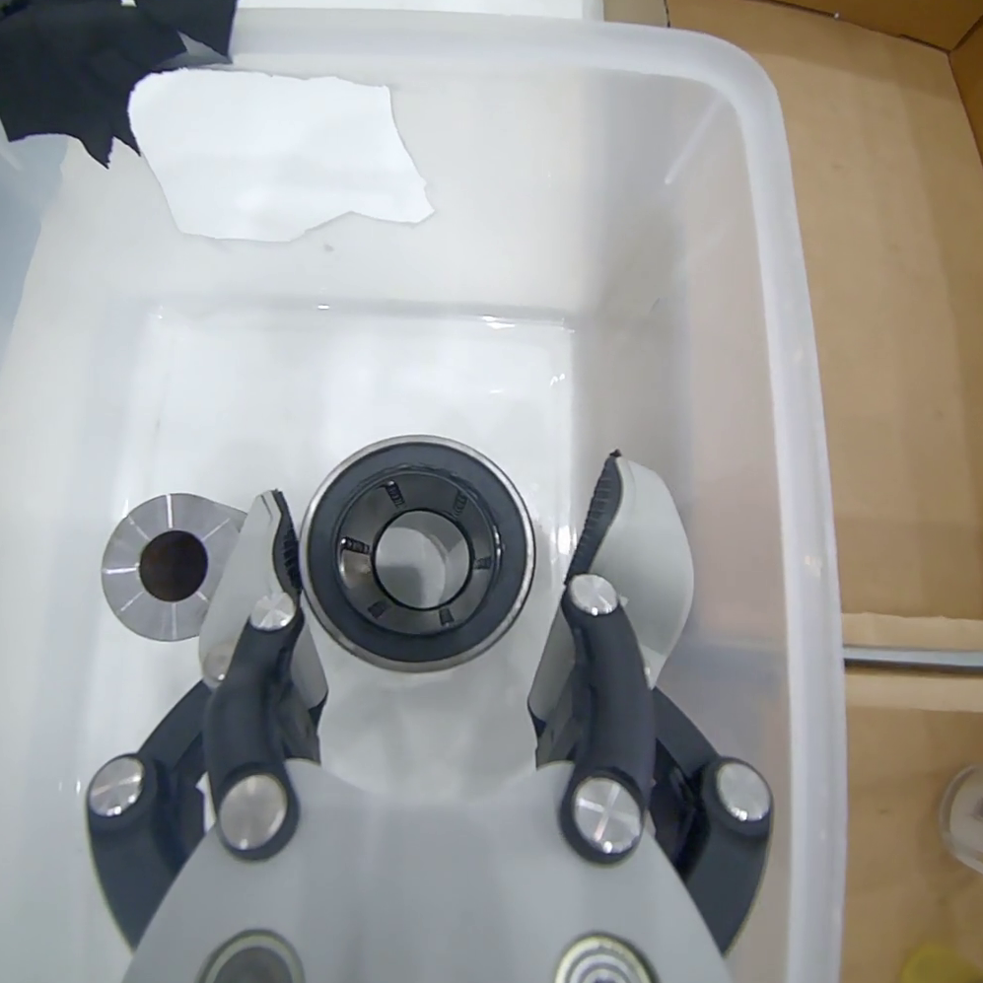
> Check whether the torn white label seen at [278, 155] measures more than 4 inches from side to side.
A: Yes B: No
B
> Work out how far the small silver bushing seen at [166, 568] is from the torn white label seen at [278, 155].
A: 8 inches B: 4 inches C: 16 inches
B
